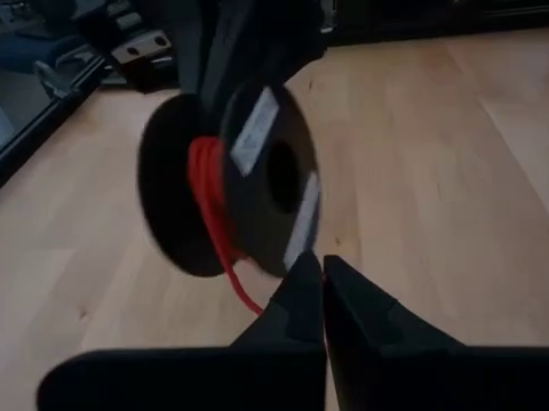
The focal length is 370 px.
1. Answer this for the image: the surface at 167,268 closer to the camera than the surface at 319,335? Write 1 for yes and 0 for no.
0
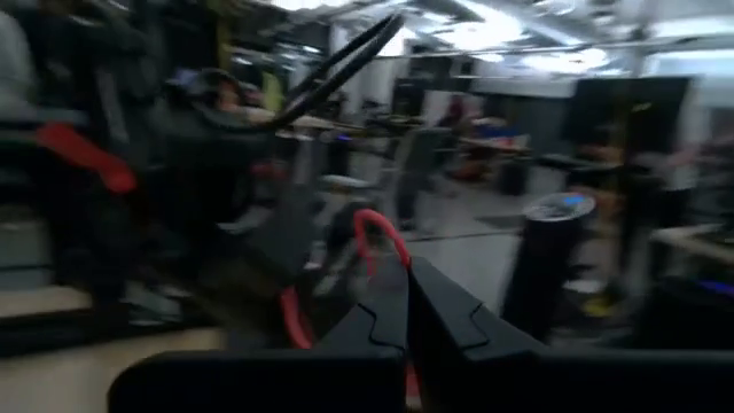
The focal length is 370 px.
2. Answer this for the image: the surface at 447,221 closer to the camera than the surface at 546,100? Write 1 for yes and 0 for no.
1
